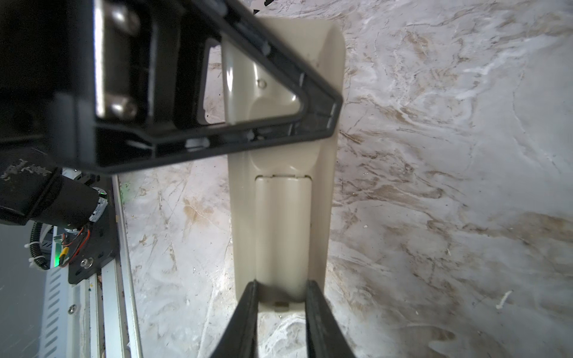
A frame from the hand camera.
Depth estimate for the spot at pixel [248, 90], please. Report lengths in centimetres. About 7.4 cm
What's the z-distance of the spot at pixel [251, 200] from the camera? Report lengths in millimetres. About 84 mm
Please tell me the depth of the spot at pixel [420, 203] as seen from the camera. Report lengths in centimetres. About 20.6 cm
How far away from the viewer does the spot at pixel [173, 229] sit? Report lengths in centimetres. About 27.5 cm
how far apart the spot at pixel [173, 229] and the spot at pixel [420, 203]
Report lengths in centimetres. About 30.1 cm
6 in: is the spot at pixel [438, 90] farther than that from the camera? Yes
